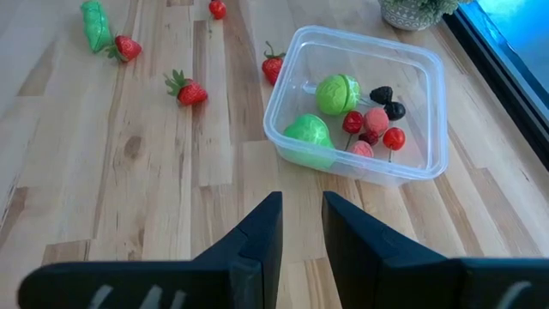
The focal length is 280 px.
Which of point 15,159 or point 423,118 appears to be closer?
point 15,159

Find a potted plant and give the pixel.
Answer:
(412, 10)

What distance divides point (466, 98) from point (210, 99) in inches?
13.27

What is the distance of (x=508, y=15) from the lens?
1.547 ft

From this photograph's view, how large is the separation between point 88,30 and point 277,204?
1.354ft

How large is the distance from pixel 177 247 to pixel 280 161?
0.435 feet

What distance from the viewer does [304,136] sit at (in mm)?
280

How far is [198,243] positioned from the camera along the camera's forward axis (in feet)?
0.854

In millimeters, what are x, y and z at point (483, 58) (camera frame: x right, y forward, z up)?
(309, 416, 147)

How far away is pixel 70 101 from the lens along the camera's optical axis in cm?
32.6

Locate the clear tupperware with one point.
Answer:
(358, 102)

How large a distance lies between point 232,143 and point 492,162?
1.001 feet

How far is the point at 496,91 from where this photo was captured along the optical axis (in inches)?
15.15

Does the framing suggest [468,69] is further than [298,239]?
Yes

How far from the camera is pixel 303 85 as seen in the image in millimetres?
363

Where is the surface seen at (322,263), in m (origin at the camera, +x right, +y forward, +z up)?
(0.042, 0.260, -0.099)

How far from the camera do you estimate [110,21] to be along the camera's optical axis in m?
0.397

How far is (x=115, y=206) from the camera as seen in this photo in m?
0.271

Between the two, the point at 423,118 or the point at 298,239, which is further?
the point at 423,118
